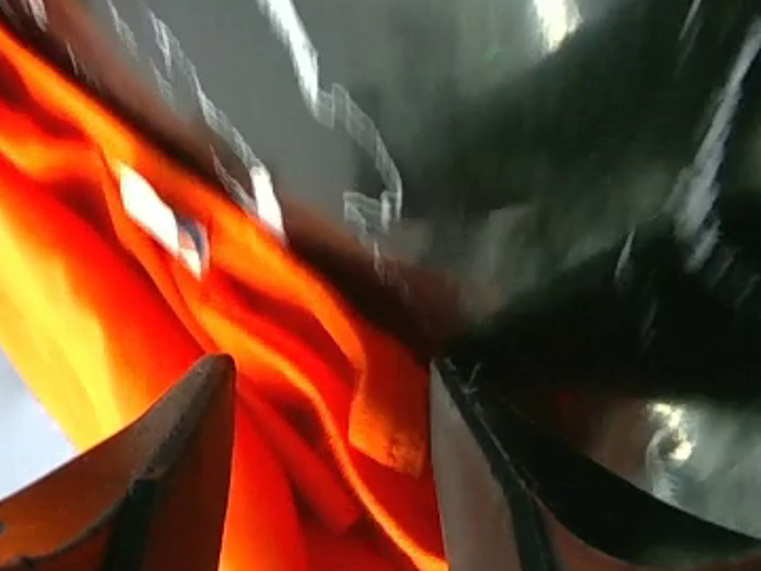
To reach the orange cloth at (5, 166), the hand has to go left.
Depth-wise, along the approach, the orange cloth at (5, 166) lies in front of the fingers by 7.4 centimeters.
